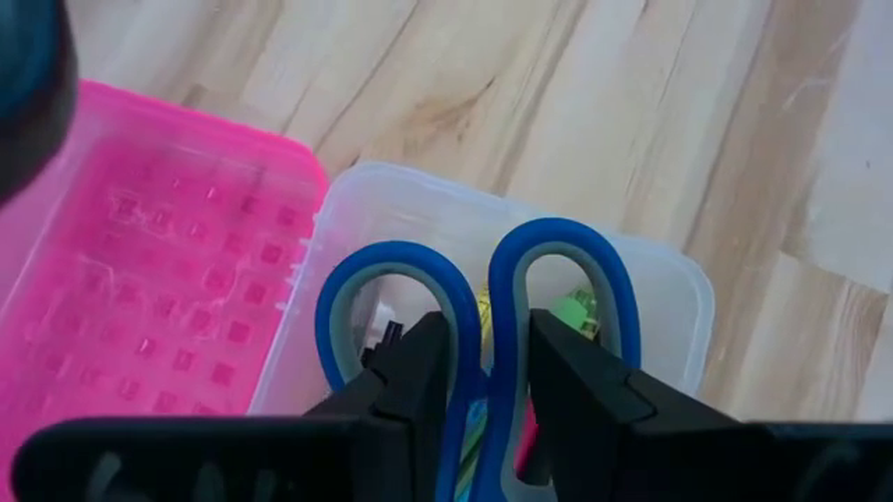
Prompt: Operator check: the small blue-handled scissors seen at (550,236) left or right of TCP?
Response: right

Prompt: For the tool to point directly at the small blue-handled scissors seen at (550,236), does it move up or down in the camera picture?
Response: up

